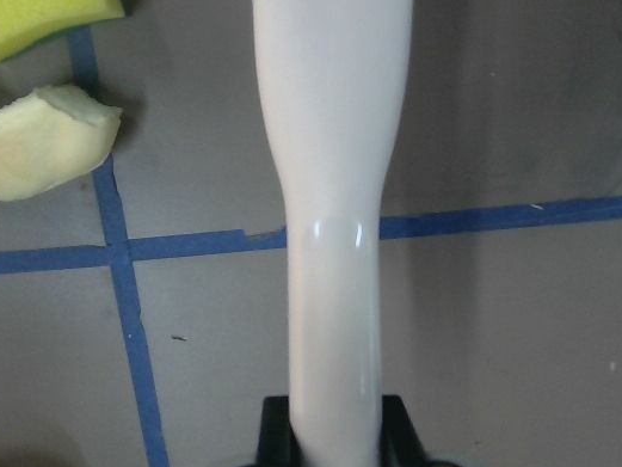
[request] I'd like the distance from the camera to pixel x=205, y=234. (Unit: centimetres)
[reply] About 23 cm.
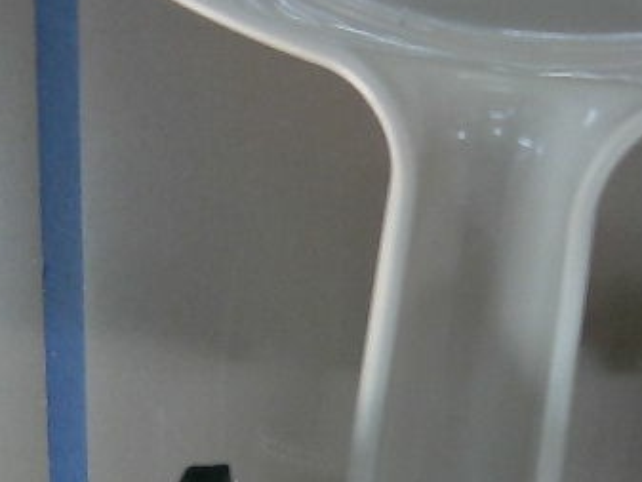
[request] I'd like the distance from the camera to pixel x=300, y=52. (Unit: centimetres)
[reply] About 18 cm.
